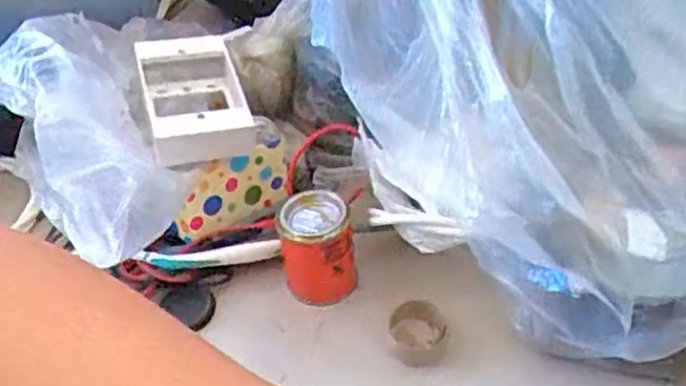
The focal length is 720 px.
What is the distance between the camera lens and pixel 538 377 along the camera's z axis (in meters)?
0.491

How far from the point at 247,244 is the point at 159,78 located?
16.1 cm

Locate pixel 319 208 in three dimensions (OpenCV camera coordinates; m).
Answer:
(-0.017, 0.011, 0.513)

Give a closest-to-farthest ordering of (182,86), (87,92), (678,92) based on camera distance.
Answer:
(87,92) < (678,92) < (182,86)

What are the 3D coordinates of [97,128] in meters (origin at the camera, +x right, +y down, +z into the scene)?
(-0.153, -0.040, 0.448)

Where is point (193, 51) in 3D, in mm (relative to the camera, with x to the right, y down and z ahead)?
(-119, -113, 571)

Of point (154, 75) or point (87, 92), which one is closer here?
point (87, 92)

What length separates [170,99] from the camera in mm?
575

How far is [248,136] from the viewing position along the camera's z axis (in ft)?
1.732

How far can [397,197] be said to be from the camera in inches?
19.60

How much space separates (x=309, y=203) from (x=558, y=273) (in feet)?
0.609

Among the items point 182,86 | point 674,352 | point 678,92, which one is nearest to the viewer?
point 674,352

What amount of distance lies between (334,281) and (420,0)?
20.4 centimetres

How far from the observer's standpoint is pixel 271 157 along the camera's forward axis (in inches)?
22.12

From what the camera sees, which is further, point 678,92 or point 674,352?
point 678,92

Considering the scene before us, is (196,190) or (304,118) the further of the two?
(304,118)

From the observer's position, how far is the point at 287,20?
2.000ft

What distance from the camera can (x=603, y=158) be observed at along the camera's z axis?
434 millimetres

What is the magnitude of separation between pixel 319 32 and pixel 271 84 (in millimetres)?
70

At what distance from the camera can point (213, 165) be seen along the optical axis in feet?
1.739

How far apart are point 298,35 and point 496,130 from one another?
0.781 feet

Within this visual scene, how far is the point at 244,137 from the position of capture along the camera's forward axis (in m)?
0.527

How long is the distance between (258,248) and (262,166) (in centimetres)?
6.5
